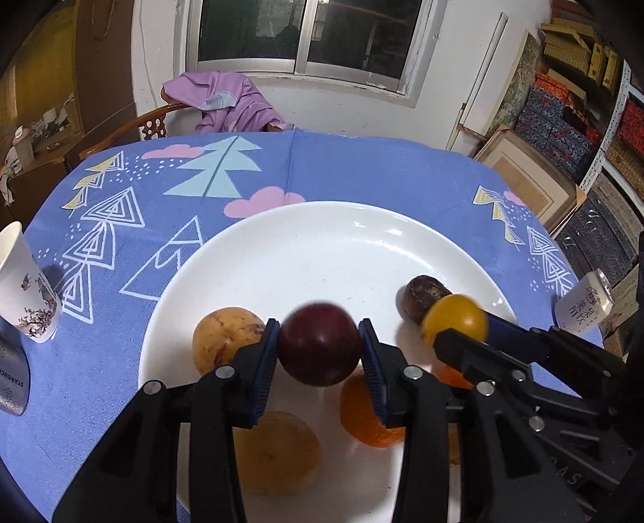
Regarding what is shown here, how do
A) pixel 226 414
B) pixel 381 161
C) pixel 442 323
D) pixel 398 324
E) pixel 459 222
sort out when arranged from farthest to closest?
pixel 381 161
pixel 459 222
pixel 398 324
pixel 442 323
pixel 226 414

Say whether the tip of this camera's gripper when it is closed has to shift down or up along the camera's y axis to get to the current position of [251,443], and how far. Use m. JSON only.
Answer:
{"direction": "down", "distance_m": 0.041}

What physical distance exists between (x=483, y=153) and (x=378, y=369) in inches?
60.20

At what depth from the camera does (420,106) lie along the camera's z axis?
1.004 m

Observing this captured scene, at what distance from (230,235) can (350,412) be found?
13.1 centimetres

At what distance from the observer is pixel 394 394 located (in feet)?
0.231

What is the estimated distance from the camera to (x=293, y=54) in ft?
2.829

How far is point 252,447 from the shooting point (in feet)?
0.267

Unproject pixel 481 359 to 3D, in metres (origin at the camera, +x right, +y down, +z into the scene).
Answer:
(0.075, 0.043, 0.090)

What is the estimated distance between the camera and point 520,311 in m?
0.205

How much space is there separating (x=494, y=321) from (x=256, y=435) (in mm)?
139

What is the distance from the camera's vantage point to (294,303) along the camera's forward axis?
166 mm

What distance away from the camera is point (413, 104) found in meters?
1.007

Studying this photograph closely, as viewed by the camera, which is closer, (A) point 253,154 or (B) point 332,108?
(A) point 253,154

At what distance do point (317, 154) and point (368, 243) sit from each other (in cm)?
17.3

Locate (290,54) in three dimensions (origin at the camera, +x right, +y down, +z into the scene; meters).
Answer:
(-0.132, -1.009, 0.864)

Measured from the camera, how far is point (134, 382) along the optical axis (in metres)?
0.115

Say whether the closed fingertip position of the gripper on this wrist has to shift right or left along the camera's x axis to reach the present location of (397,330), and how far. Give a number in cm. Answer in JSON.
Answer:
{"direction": "right", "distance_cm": 5.7}

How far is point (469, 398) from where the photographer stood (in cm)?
6.2

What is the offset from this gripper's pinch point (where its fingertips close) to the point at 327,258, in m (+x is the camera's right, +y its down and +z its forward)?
(0.008, -0.040, 0.059)

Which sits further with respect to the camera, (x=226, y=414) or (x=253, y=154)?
(x=253, y=154)

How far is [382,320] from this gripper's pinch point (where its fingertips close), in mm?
61

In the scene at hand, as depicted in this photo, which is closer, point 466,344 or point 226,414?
point 226,414

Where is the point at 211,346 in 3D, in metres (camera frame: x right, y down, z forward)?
(-0.051, 0.039, 0.106)

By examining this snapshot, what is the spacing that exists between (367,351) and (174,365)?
10.1 cm

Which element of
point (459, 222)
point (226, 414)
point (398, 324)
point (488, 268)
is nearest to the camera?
point (226, 414)

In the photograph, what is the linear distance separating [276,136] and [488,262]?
0.332 m
